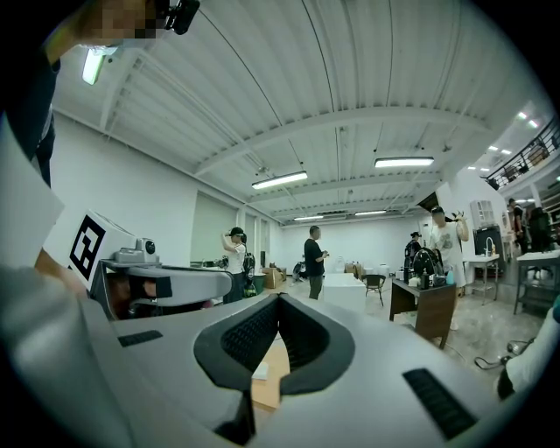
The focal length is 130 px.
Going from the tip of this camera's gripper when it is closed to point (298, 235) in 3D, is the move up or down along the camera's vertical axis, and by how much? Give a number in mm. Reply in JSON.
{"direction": "down", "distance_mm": 291}

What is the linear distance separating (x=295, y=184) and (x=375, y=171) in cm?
195.8

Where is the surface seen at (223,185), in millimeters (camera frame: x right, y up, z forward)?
(-1363, 997, 2971)

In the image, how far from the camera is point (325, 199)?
13.367ft

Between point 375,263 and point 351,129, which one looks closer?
point 351,129

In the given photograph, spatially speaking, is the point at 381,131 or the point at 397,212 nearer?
the point at 381,131

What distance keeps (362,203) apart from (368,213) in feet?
1.813

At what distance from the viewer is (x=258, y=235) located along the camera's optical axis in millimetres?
4643

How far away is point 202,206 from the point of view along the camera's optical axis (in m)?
2.768

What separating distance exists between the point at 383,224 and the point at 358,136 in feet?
13.561

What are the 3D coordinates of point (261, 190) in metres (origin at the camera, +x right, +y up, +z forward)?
(-0.513, 1.012, 3.529)

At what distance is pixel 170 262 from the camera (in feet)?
6.325

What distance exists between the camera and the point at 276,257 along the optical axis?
4.891m

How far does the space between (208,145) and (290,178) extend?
155.0 centimetres

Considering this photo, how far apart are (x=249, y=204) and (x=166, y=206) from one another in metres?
2.369

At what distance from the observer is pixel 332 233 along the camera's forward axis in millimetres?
4956

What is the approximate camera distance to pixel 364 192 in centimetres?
355.6

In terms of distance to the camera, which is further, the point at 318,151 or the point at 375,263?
the point at 375,263

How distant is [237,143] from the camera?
1882mm

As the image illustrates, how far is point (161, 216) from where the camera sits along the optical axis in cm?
185.3

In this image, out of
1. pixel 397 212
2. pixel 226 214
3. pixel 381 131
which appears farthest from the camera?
pixel 397 212

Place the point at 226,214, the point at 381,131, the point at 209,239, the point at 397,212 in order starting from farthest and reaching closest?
the point at 397,212
the point at 226,214
the point at 209,239
the point at 381,131

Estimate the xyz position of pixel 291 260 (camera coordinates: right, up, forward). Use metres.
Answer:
(0.473, -1.312, 5.066)

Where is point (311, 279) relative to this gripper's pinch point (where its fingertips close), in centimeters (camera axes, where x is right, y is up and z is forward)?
(59.2, -90.4, 215.9)

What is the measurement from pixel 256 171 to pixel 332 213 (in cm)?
327.8

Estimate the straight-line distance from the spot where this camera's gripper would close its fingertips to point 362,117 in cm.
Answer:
200.0

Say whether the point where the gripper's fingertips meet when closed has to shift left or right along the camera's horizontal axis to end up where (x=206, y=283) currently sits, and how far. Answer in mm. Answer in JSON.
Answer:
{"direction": "left", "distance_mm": 65}
